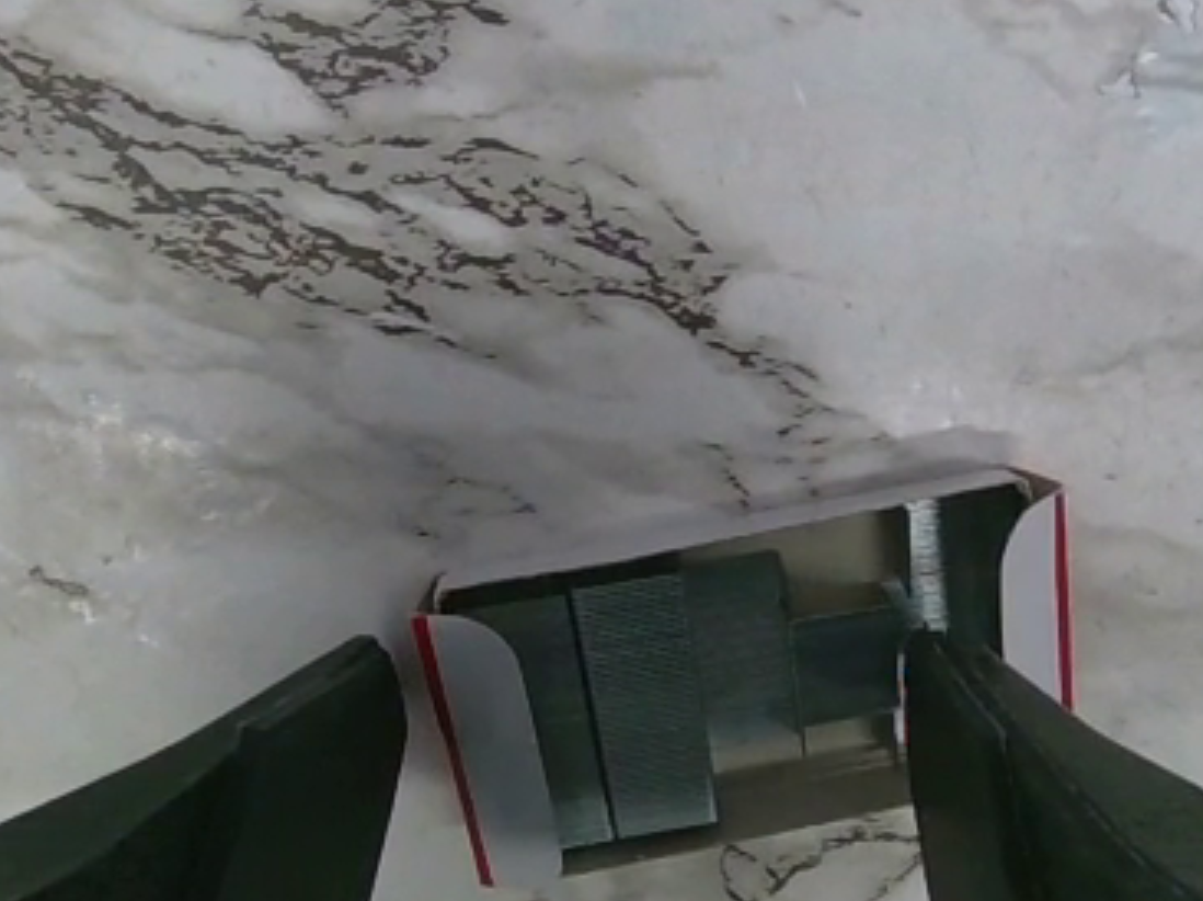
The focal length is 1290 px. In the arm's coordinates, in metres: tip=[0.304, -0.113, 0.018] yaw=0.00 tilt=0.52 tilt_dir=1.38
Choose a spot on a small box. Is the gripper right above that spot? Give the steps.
Small box: at (675, 688)
Going straight down, the gripper lands at: (648, 653)
Gap right in the image ~ 0.003 m
Gap up in the image ~ -0.005 m
Image right, in the arm's axes = (cos(yaw), sin(yaw)) = (cos(0.00), sin(0.00)) = (1.000, 0.000)
Image up, in the arm's axes = (-sin(yaw), cos(yaw)) = (0.000, 1.000)
Move = gap right * image right + gap up * image up = 0.003 * (1.000, 0.000) + (-0.005) * (0.000, 1.000) = (0.003, -0.005) m
New position = tip + move = (0.304, -0.113) + (0.003, -0.005) = (0.307, -0.118) m
Distance to move = sqrt(0.003**2 + (-0.005)**2) = 0.006 m
Lined up (within 0.02 m)? 0.006 < 0.02, so yes
